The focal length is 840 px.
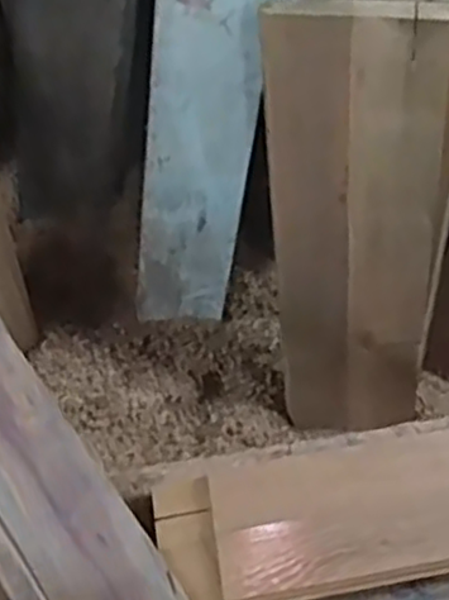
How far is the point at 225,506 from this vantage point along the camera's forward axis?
2.425ft

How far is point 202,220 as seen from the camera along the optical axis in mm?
1122

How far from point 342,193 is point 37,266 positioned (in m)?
0.51

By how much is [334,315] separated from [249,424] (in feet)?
0.83

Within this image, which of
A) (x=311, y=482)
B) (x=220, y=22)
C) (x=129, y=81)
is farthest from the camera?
(x=129, y=81)

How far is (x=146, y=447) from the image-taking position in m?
1.23

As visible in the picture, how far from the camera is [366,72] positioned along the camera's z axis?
0.84 m

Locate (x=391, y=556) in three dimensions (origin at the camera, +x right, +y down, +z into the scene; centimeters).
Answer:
(14.4, 22.0, 71.2)

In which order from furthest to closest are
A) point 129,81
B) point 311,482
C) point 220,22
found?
point 129,81
point 220,22
point 311,482

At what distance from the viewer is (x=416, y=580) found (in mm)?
734

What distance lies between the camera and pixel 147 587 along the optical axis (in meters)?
0.73

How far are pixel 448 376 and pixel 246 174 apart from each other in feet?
1.67

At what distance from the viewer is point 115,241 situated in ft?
4.01

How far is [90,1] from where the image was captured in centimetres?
90.7

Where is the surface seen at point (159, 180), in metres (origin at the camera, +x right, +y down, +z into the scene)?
(-0.079, -0.149, 1.064)

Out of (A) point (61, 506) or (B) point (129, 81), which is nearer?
(A) point (61, 506)

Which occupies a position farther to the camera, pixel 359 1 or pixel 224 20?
pixel 224 20

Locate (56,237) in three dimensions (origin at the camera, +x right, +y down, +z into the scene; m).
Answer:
(-0.238, -0.090, 1.239)

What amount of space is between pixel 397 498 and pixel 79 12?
1.972ft

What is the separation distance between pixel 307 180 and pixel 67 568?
0.48 meters

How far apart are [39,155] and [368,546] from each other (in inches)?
27.44

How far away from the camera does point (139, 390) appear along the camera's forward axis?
1244mm

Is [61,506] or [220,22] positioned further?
[220,22]
